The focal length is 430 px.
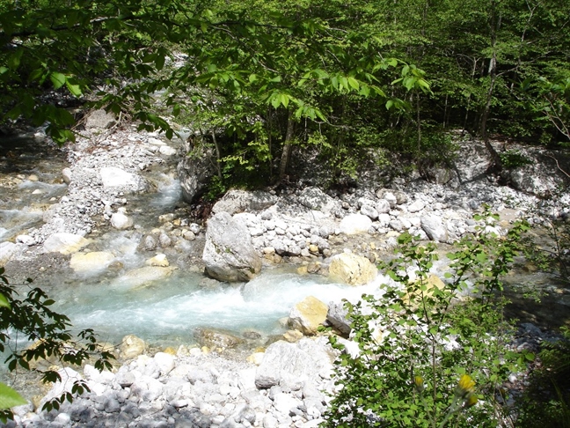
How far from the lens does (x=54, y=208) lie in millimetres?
10633

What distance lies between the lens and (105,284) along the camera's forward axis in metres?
8.43

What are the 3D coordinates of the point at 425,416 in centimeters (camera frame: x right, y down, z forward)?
(87, 125, 268)

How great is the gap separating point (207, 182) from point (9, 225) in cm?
472

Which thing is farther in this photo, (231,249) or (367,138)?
(367,138)

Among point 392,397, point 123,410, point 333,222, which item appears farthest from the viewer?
point 333,222

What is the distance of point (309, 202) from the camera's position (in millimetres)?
11195

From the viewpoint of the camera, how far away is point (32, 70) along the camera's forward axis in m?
2.06

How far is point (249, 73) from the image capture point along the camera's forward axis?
2482 mm

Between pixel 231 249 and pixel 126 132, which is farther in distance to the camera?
pixel 126 132

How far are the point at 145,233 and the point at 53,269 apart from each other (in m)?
2.10

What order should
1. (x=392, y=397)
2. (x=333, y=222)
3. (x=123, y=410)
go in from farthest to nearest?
(x=333, y=222)
(x=123, y=410)
(x=392, y=397)

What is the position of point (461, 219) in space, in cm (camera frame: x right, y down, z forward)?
(445, 14, 1095)

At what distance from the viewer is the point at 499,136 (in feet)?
46.0

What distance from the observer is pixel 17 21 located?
2059 mm

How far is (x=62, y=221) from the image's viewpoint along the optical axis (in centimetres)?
1004

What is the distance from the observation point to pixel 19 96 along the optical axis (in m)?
1.95

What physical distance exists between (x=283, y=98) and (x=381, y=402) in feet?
6.34

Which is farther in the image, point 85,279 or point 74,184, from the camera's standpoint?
point 74,184

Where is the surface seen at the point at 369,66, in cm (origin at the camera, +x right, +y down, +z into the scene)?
(45, -79, 234)

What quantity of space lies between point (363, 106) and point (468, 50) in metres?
4.08

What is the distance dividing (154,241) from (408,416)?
26.4 feet

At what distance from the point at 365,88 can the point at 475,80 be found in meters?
11.3
